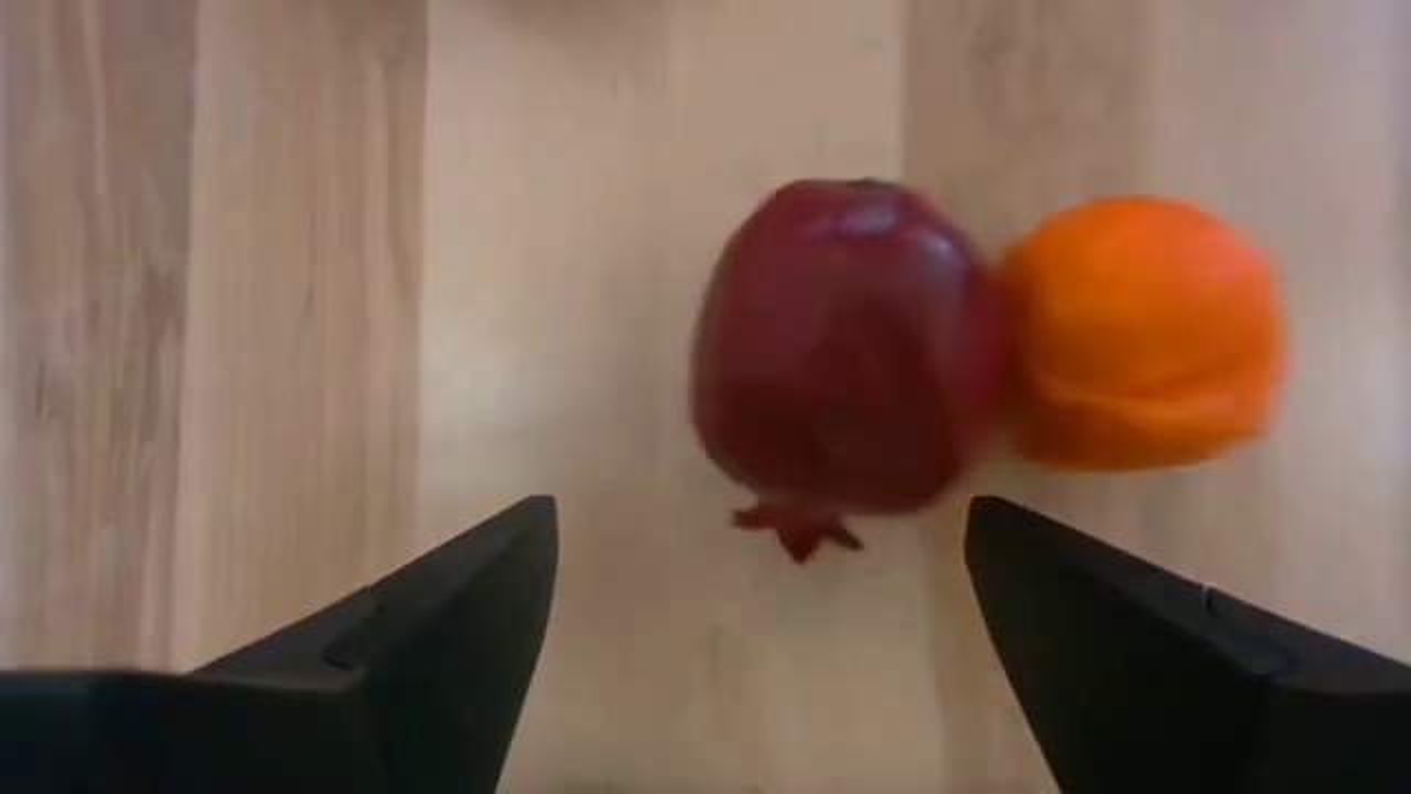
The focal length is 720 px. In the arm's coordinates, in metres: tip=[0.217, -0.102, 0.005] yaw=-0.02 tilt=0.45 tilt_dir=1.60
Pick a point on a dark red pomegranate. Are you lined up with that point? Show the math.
Dark red pomegranate: at (849, 349)
Where the gripper would land: (768, 519)
Gap right in the picture ≈ 0.008 m
Gap up in the picture ≈ 0.024 m
Picture right, in the arm's axes = (cos(yaw), sin(yaw)) = (cos(-0.02), sin(-0.02)) = (1.000, -0.020)
Picture up, in the arm's axes = (-sin(yaw), cos(yaw)) = (0.020, 1.000)
Move = gap right × picture right + gap up × picture up = 0.008 × (1.000, -0.020) + 0.024 × (0.020, 1.000) = (0.008, 0.024) m
Goal = tip + move = (0.217, -0.102) + (0.008, 0.024) = (0.225, -0.078) m
Length of the move = √(0.008² + 0.024²) = 0.025 m
Lined up (within 0.02 m)? 0.025 ≥ 0.02, so no
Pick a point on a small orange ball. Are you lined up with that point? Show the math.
Small orange ball: at (1143, 331)
Where the gripper would land: (768, 519)
Gap right in the picture ≈ 0.047 m
Gap up in the picture ≈ 0.027 m
Picture right, in the arm's axes = (cos(yaw), sin(yaw)) = (cos(-0.02), sin(-0.02)) = (1.000, -0.020)
Picture up, in the arm's axes = (-sin(yaw), cos(yaw)) = (0.020, 1.000)
Move = gap right × picture right + gap up × picture up = 0.047 × (1.000, -0.020) + 0.027 × (0.020, 1.000) = (0.048, 0.026) m
Goal = tip + move = (0.217, -0.102) + (0.048, 0.026) = (0.265, -0.076) m
Length of the move = √(0.048² + 0.026²) = 0.055 m
Lined up (within 0.02 m)? 0.055 ≥ 0.02, so no
